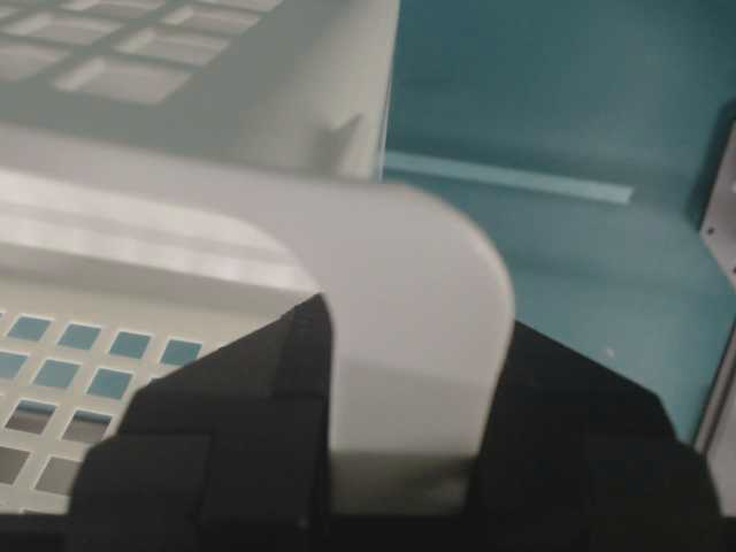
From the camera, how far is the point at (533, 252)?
Roughly 59.9 centimeters
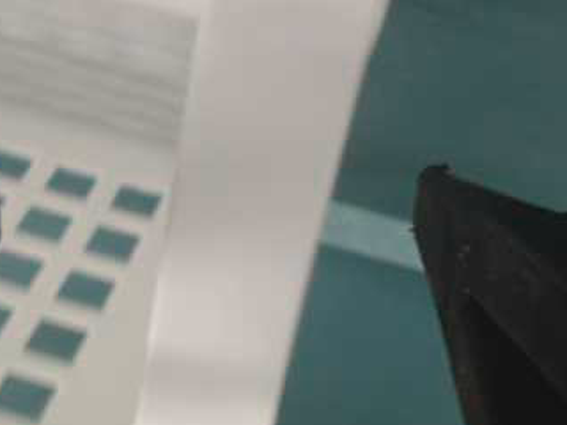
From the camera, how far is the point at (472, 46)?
Roughly 24.3 centimeters
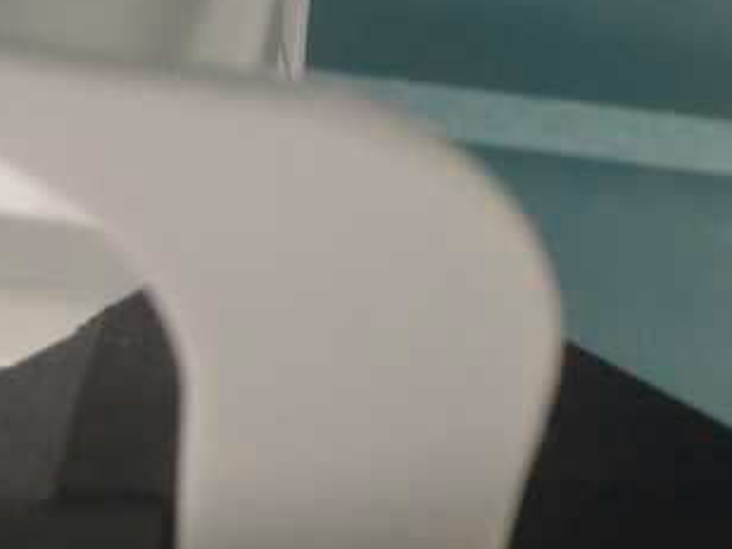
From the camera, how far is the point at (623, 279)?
Roughly 33.8 centimeters
